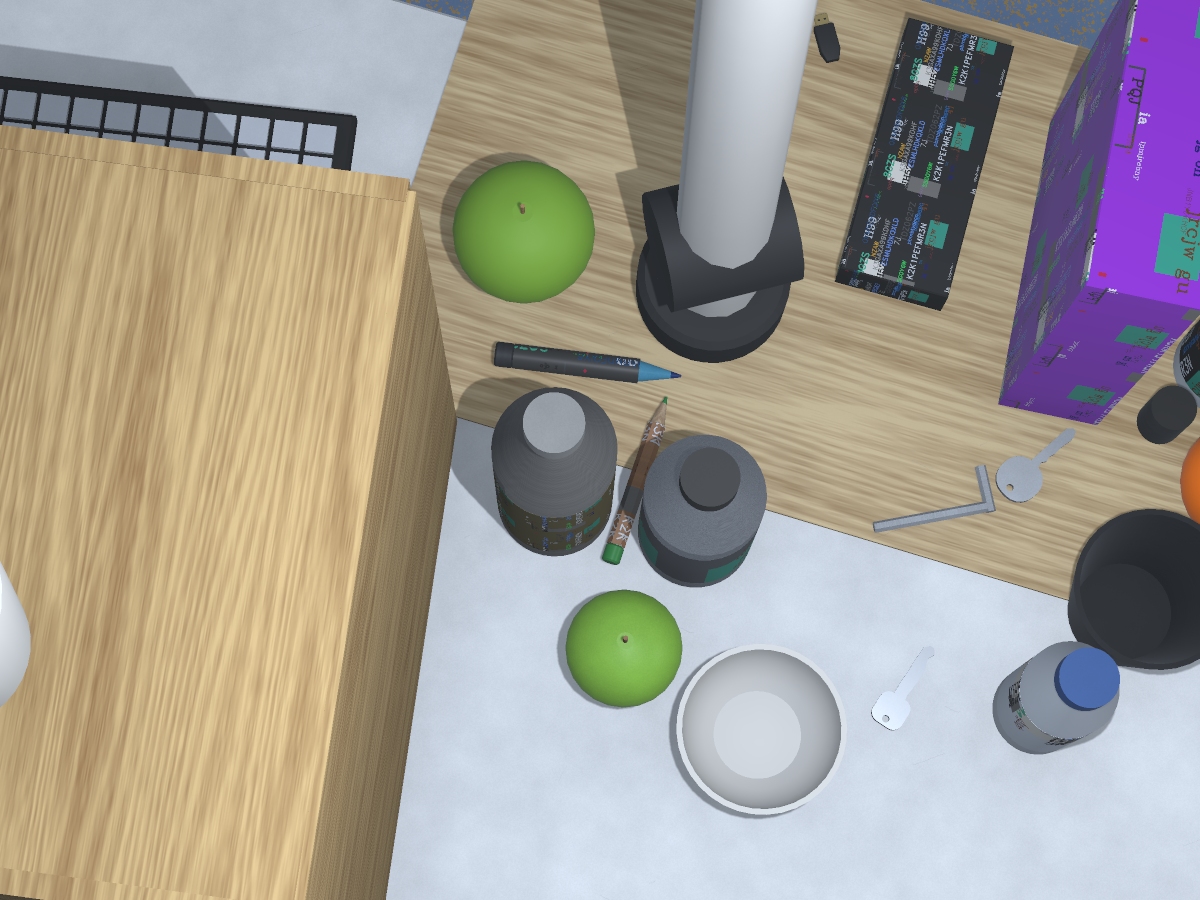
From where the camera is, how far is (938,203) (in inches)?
54.34

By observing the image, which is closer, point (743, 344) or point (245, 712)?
point (245, 712)

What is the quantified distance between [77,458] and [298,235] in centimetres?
12.3

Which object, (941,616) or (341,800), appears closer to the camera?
(341,800)

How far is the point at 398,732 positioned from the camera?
1.26m

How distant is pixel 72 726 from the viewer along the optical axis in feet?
3.08

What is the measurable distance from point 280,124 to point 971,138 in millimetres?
389

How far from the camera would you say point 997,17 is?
2367mm

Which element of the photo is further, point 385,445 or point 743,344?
point 743,344

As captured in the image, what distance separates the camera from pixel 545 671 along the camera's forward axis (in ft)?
4.43

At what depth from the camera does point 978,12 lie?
236.8 cm

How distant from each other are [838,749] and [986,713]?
0.309 feet

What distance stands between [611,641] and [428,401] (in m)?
0.20

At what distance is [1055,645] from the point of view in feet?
4.13

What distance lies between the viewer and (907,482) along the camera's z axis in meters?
1.38

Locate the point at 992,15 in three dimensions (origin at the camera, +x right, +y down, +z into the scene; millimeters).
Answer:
(375, -415, 2367)

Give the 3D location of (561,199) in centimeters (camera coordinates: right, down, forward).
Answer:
(-2.1, -13.5, 133.8)
